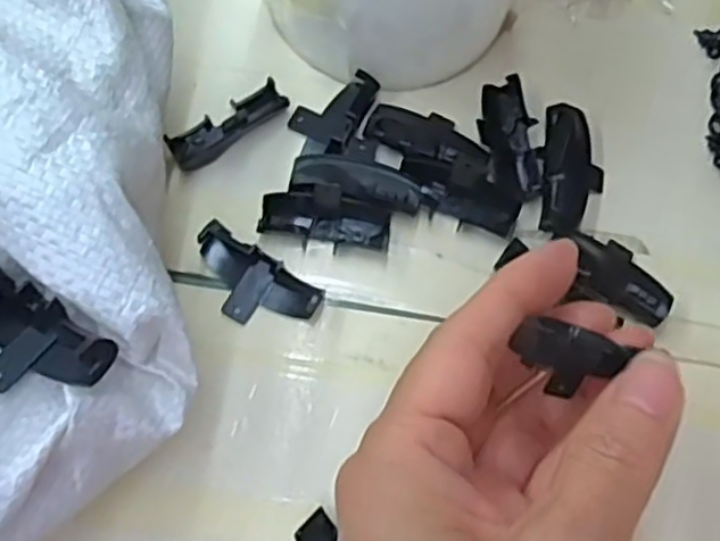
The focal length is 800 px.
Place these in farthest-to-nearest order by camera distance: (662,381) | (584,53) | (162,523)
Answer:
(584,53) → (162,523) → (662,381)

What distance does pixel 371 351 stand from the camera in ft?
0.811

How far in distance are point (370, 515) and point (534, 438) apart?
0.066m

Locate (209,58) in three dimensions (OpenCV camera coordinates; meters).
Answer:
(-0.052, -0.074, 0.275)

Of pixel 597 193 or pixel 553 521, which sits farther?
pixel 597 193

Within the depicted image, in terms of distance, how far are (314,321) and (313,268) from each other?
0.055 feet

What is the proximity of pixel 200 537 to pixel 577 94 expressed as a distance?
187 millimetres

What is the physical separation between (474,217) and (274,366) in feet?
0.260

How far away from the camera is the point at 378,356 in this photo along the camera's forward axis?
0.809 ft

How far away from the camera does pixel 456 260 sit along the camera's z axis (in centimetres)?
25.6

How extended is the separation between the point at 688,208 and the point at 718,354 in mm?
49

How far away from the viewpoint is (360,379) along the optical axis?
0.802ft

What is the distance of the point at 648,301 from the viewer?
24.3 cm

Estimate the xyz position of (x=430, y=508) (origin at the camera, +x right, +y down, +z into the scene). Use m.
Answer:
(0.014, 0.048, 0.163)

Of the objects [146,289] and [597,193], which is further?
[597,193]

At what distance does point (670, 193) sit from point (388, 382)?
0.374ft

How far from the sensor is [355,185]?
0.815 ft

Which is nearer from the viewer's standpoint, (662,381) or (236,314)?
(662,381)

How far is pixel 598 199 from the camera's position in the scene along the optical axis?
0.265 meters

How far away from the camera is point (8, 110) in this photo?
18.3 centimetres

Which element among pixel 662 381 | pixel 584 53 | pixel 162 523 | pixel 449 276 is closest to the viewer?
pixel 662 381

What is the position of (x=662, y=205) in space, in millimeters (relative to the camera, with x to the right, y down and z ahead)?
(100, -22, 265)

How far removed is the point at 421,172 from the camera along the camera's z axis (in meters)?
0.256
